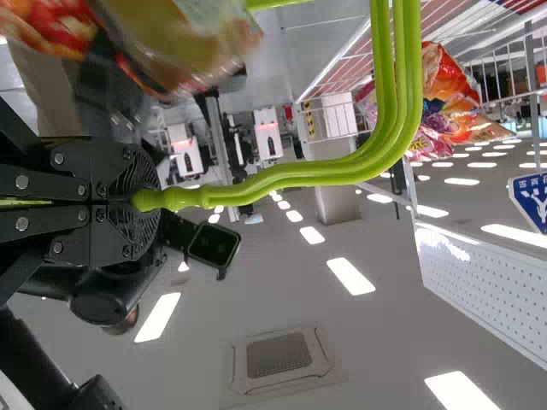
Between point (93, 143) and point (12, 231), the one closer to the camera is point (12, 231).
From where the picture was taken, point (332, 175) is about 155 mm away.
